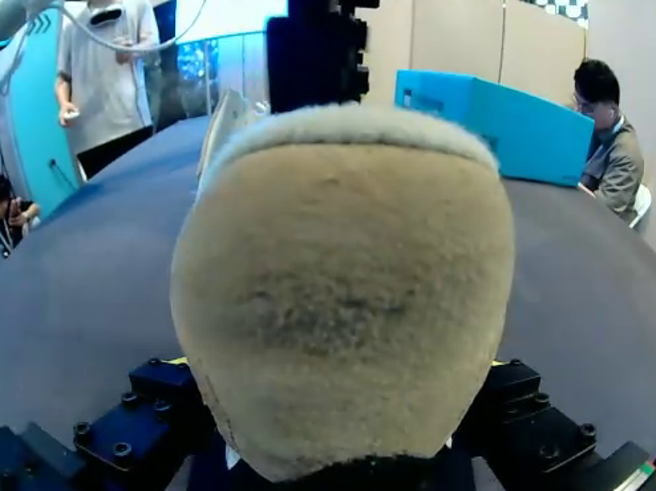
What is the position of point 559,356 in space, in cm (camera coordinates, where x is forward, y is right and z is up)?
(11.8, 14.3, -6.9)

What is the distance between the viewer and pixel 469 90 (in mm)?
294

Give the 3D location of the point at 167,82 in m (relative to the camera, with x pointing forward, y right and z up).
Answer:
(1.606, -1.224, 1.232)

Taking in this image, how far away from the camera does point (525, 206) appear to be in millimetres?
283

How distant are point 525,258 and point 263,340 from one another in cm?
23.7

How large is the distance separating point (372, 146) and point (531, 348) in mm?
163

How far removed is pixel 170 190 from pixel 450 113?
403mm

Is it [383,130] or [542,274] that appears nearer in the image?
[383,130]

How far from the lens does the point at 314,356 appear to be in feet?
0.151

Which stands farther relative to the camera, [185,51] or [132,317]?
[185,51]

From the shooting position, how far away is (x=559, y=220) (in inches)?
10.13

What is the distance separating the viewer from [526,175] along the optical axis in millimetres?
359

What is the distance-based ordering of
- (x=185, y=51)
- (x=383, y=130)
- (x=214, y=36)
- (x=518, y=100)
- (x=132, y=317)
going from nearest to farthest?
(x=383, y=130)
(x=132, y=317)
(x=518, y=100)
(x=214, y=36)
(x=185, y=51)

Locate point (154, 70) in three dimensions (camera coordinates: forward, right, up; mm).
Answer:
(1517, -1330, 1327)

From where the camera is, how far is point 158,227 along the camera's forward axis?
237 millimetres

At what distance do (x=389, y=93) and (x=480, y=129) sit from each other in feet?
6.129

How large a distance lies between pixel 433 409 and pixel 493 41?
265.8 centimetres

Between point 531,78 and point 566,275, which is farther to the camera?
point 531,78

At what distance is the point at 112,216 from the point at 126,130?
0.938m

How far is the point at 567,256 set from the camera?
199 mm

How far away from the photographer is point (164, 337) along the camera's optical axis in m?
0.138

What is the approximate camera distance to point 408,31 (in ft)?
5.290

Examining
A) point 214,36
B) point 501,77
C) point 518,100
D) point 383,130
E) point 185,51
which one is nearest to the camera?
point 383,130
